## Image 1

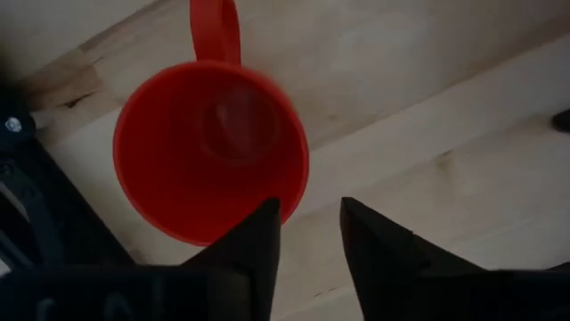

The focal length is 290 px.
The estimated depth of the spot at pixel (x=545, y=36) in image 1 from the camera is 198 mm.
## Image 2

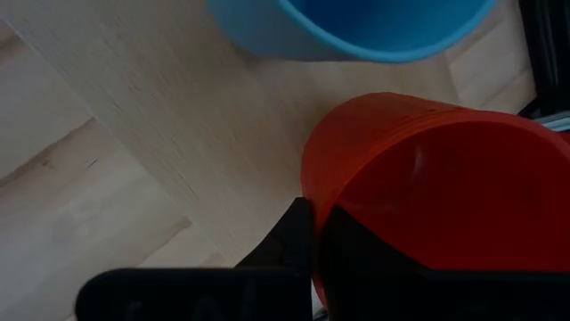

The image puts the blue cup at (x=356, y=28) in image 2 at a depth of 112 mm.
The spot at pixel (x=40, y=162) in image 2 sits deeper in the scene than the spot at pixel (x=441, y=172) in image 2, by 97 mm.
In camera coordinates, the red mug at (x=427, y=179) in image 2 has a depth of 155 mm.
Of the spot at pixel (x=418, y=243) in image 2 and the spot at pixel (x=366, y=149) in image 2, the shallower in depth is the spot at pixel (x=366, y=149) in image 2.
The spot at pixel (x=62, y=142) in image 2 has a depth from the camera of 248 mm.
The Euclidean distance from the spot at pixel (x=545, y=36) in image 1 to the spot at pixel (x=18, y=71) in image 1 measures 370 mm.
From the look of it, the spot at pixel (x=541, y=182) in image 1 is 233 mm from the camera.
